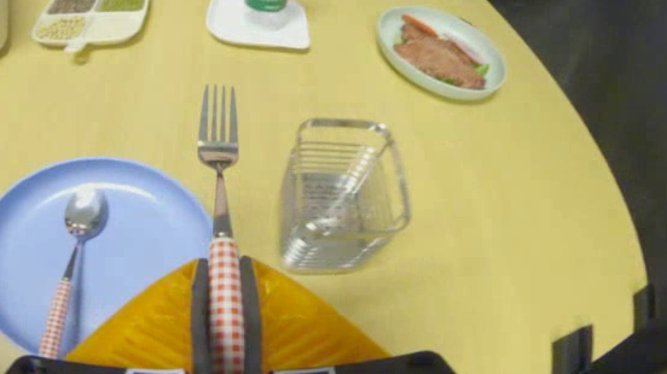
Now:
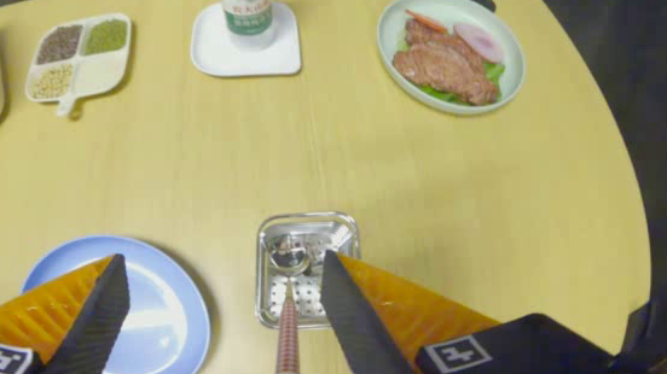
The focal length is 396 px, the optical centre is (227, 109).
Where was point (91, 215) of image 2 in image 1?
[87, 143]
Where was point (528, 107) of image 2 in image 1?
[511, 104]
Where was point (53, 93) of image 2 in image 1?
[63, 37]
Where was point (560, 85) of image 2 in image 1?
[534, 92]
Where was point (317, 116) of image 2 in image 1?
[322, 84]
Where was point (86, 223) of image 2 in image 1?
[82, 149]
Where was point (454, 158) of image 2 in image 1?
[448, 132]
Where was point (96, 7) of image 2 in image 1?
out of view
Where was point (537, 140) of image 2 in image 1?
[519, 129]
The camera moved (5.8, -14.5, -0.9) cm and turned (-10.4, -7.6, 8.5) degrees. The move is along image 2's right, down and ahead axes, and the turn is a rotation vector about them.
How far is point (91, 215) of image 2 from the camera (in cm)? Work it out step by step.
Match in image 1: (87, 143)
Lens distortion: too large to triangulate
Depth ≈ 41.0 cm
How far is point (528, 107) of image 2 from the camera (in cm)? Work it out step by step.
Match in image 1: (511, 104)
Lens distortion: too large to triangulate
Depth ≈ 39.1 cm
